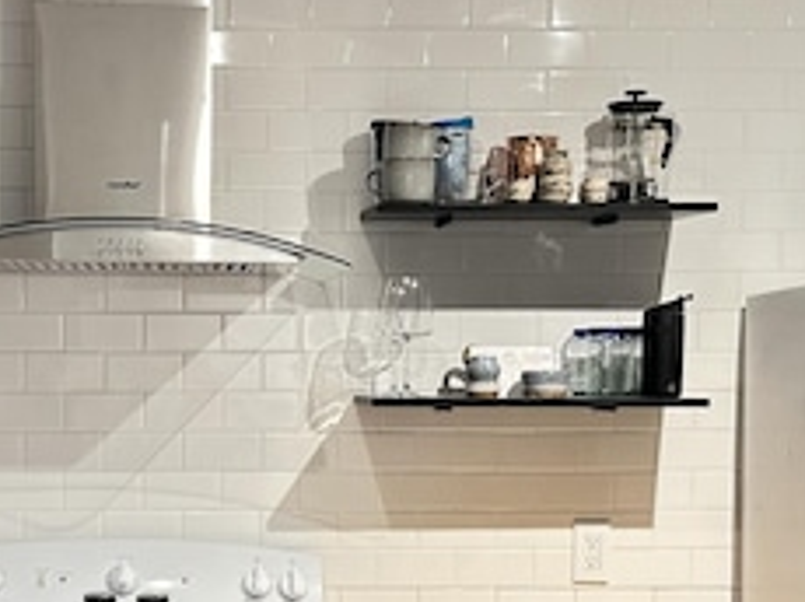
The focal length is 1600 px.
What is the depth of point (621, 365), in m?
3.047
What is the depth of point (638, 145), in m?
3.043
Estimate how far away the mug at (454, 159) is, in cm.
302.0
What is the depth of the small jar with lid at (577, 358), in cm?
306.1
